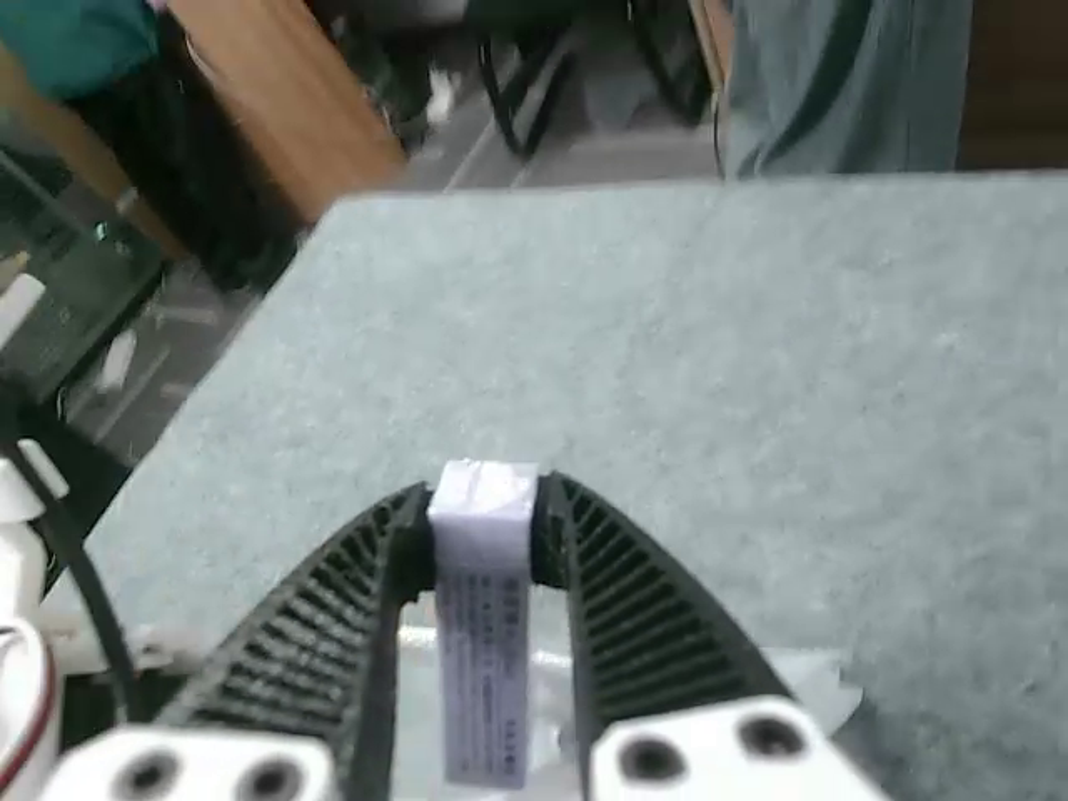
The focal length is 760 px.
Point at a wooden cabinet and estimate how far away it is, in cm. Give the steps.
Pixel: (282, 100)
Opposite edges: (235, 119), (338, 52)
Apparent size = sqrt((338 - 235)^2 + (119 - 52)^2) = 123 px
True size ≈ 28.4 cm
Depth = focal length * true size / apparent size = 760 * 28.4 / 123 = 175.5 cm
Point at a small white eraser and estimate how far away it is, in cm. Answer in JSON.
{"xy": [483, 634], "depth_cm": 13.1}
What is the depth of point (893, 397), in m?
0.362
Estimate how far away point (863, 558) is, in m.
0.326
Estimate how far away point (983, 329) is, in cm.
36.2
